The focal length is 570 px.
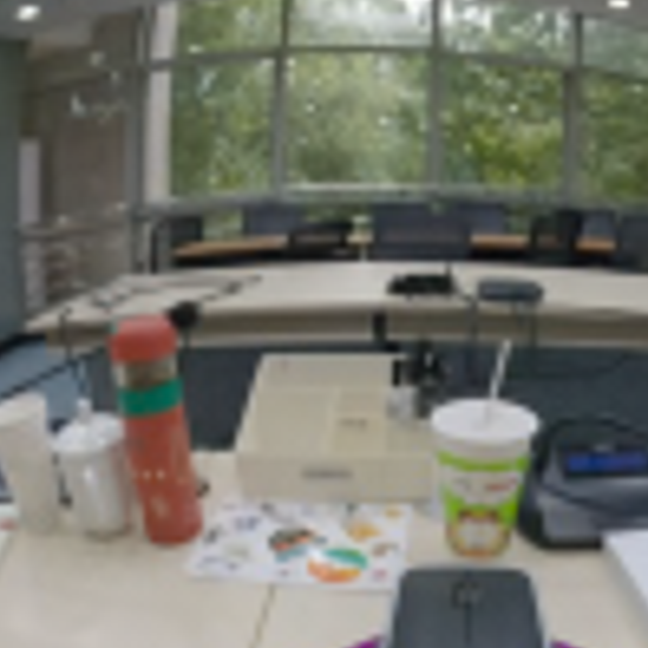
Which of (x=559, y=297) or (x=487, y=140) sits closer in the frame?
(x=559, y=297)

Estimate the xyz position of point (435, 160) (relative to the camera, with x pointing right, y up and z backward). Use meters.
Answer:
(0.954, 1.540, -5.116)

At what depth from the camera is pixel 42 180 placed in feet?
16.882

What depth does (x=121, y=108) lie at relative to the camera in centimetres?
497.7

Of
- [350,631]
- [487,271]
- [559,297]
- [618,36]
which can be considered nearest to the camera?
[350,631]

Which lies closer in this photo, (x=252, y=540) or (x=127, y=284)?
(x=252, y=540)

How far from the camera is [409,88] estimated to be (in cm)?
498.4

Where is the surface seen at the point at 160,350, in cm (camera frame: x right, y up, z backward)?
(-15.3, -1.9, -51.8)

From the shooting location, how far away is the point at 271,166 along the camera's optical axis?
525.5cm

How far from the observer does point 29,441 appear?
0.552 m

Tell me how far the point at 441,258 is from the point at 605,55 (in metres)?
3.671

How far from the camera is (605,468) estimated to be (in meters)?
0.533

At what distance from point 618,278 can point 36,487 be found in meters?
2.264

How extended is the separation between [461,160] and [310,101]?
4.943ft

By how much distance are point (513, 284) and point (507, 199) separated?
149.50 inches

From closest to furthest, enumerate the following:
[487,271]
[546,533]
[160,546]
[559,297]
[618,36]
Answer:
1. [546,533]
2. [160,546]
3. [559,297]
4. [487,271]
5. [618,36]

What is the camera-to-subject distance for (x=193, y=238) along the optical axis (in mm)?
4970

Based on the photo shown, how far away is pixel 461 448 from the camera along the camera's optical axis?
1.475 ft

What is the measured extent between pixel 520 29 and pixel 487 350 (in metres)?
4.415

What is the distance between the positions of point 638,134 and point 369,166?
103.41 inches

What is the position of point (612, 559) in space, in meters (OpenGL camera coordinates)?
(0.256, -0.210, -0.439)

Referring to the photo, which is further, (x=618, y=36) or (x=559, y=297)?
(x=618, y=36)

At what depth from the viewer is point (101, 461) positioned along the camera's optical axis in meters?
0.532
